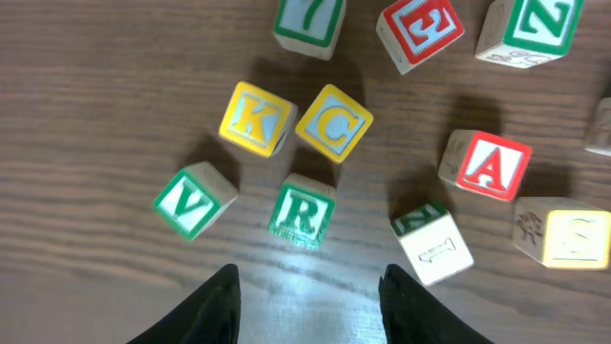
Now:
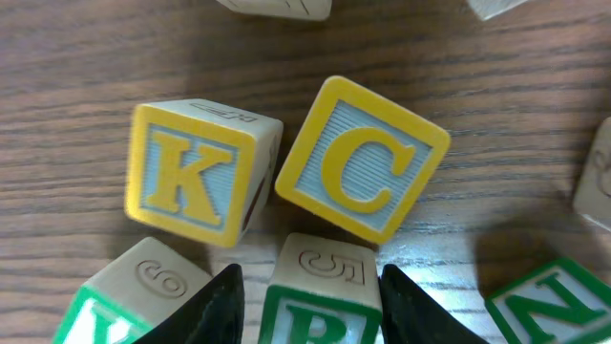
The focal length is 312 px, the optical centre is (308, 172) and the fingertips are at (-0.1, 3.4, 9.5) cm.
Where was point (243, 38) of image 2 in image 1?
[286, 62]
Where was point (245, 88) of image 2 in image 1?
[280, 87]
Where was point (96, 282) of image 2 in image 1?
[188, 169]
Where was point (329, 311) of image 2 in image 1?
[311, 198]
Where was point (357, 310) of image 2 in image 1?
[324, 199]
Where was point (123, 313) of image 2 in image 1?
[200, 187]
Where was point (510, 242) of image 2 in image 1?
[406, 190]
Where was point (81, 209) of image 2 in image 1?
[168, 140]
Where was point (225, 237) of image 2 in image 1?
[267, 150]
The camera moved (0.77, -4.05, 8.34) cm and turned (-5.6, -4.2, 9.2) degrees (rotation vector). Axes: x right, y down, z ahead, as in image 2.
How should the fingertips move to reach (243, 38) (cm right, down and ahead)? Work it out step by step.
Same point in image 1: (286, 62)
Lens distortion: small
Corrected for the turn = (286, 62) rotated by (5.6, 4.2, -9.2) degrees = (288, 30)
Disparity in x = 288 − 243 = 45 px
Pixels from centre = 288 − 308 = -20 px
Depth = (focal length × move right − pixels from centre × move ahead) / disparity = (312 × 0.77 − (-20) × 8.34) / 45 = (240.24 − (-166.8)) / 45 = 407.04 / 45 = 9.0 cm
Right of the camera = (x − centre x) × depth / focal length = (243 − 308) × 9.0 / 312 = -1.9 cm
Down from the camera = (y − centre y) × depth / focal length = (38 − 172) × 9.0 / 312 = -3.9 cm
Offset = (right, down, depth) − fingertips = (-1.9, -3.9, 9.0) − (-0.1, 3.4, 9.5) = (-1.8, -7.3, -0.5) cm
Between the fingers? no
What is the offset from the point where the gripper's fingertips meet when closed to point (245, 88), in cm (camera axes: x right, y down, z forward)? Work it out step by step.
Same point in image 1: (280, 87)
Lens distortion: small
Corrected for the turn = (280, 87) rotated by (5.6, 4.2, -9.2) degrees = (286, 58)
Disparity in x = 286 − 245 = 41 px
Pixels from centre = 286 − 308 = -22 px
Depth = (focal length × move right − pixels from centre × move ahead) / disparity = (312 × 0.77 − (-22) × 8.34) / 41 = (240.24 − (-183.48)) / 41 = 423.72 / 41 = 10.3 cm
Right of the camera = (x − centre x) × depth / focal length = (245 − 308) × 10.3 / 312 = -2.1 cm
Down from the camera = (y − centre y) × depth / focal length = (88 − 172) × 10.3 / 312 = -2.8 cm
Offset = (right, down, depth) − fingertips = (-2.1, -2.8, 10.3) − (-0.1, 3.4, 9.5) = (-2.0, -6.2, 0.8) cm
Between the fingers? no
